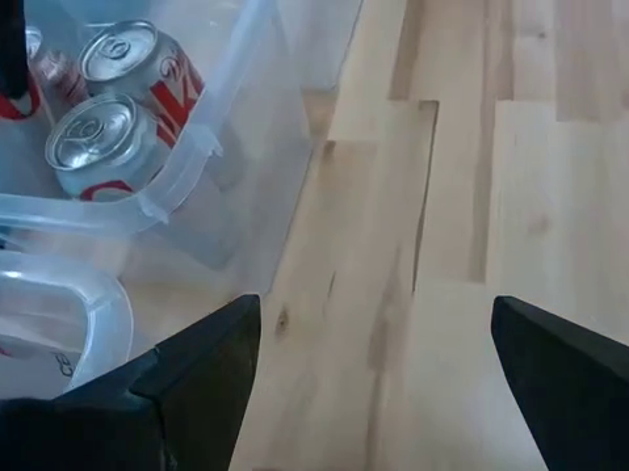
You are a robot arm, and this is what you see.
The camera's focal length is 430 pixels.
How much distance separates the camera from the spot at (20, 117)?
25.5 centimeters.

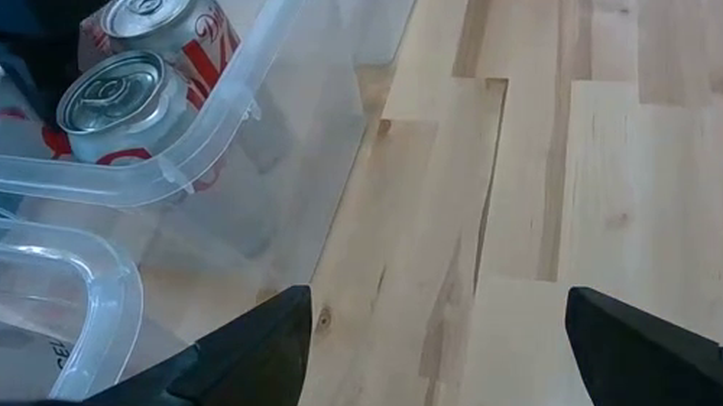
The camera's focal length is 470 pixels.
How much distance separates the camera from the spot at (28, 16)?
19.1 centimeters.

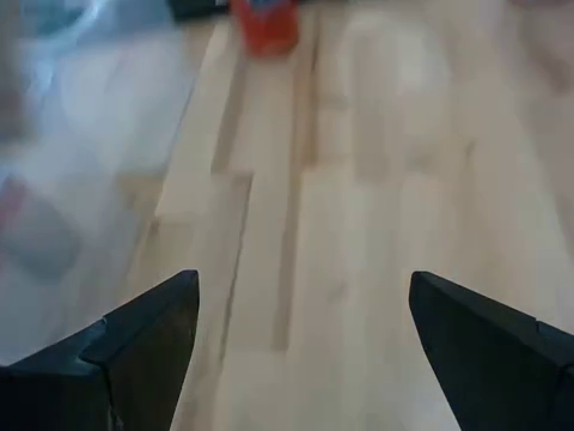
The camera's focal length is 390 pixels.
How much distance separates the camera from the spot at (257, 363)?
25.0 centimeters.

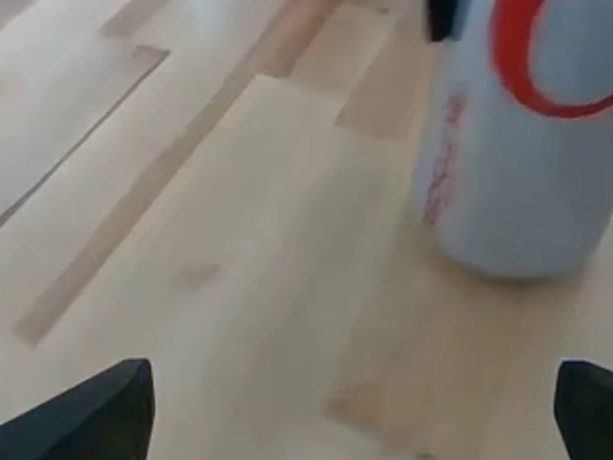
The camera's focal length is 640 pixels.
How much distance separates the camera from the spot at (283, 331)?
19.6 centimeters.

